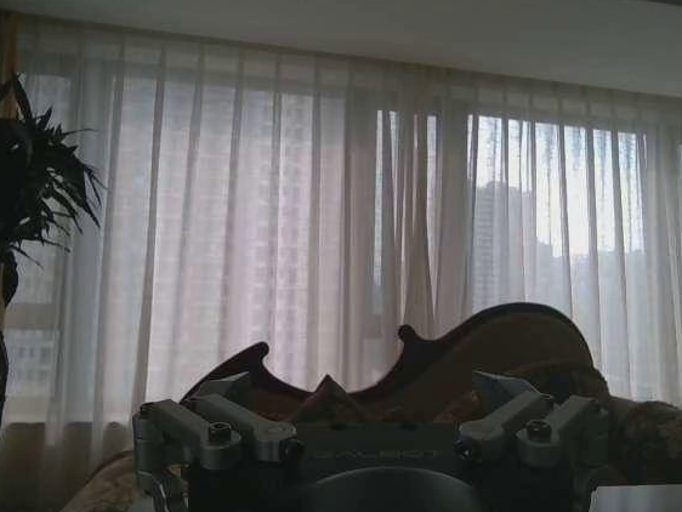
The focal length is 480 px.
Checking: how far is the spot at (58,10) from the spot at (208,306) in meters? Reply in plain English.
roughly 1.45 m

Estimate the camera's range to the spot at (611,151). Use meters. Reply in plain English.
Roughly 2.79 m.

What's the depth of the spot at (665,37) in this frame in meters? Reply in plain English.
The depth is 2.05 m.

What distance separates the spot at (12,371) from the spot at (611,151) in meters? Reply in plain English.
About 3.32 m, straight-line.

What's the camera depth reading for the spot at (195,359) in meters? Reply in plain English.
Estimated at 2.22 m.

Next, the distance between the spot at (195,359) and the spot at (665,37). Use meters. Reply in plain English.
About 2.51 m.

